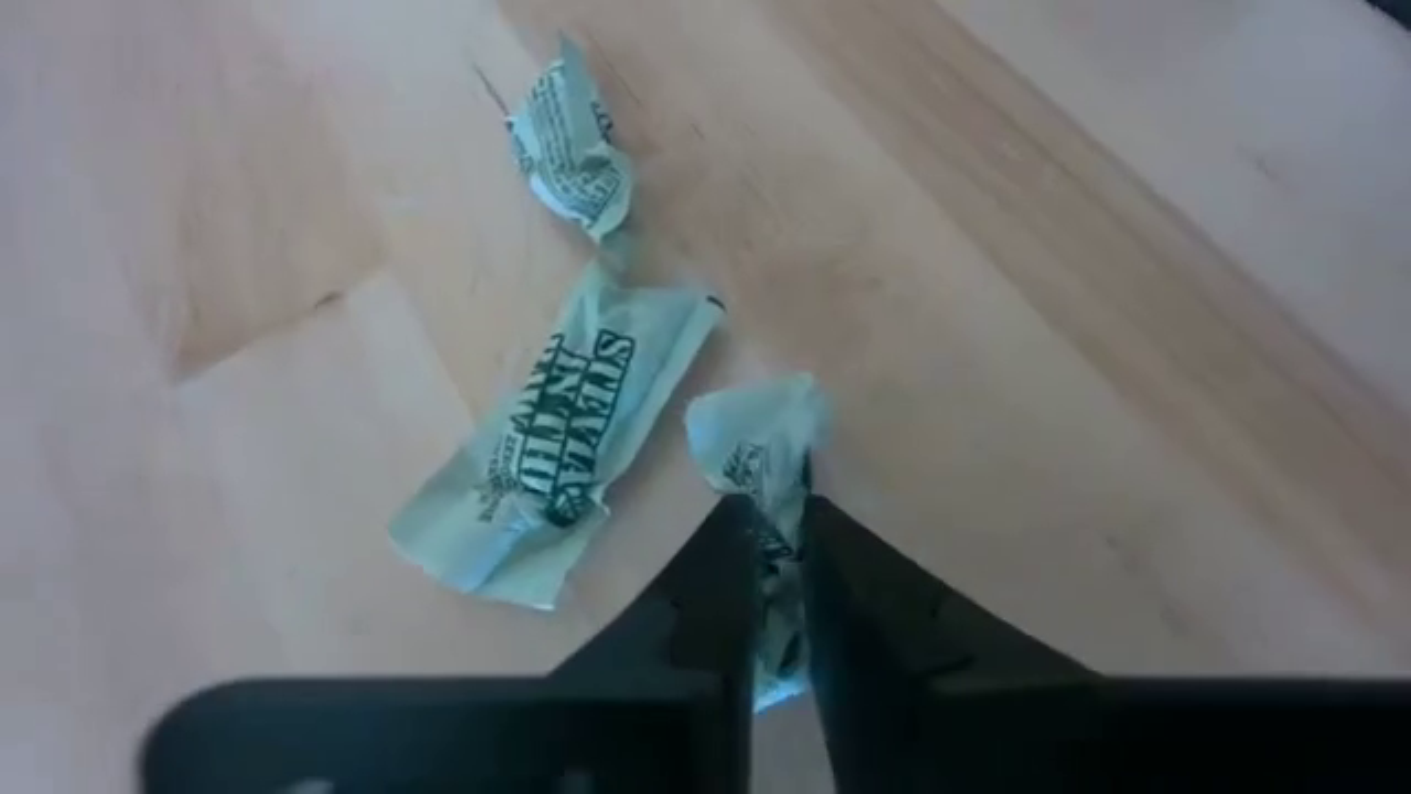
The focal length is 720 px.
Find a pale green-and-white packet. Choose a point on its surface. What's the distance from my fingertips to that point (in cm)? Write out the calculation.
Where the fingertips would meet: at (778, 528), depth ≈ 11.0 cm
Pale green-and-white packet: at (497, 526), depth ≈ 10.9 cm
Forward = object depth − fingertip depth = 10.9 − 11.0 = -0.1 cm
Right of the fingertips ≈ -4.3 cm
Down from the fingertips ≈ 0.0 cm
Total distance = √(forward² + right² + down²) = √((-0.1)² + (-4.3)² + 0.0²) = 4.3 cm
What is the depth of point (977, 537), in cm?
10.9
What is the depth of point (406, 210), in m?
0.135
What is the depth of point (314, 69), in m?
0.148
